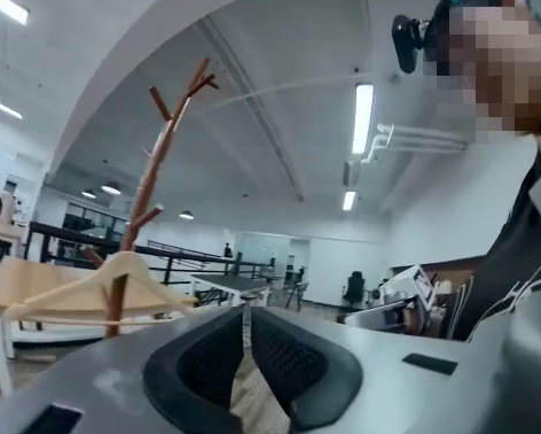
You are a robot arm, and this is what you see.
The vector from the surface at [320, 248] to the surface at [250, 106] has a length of 457 cm.
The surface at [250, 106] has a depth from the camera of 242 cm.
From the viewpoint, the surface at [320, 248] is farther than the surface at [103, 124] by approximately 320 cm.
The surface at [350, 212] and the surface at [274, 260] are 290 cm apart.
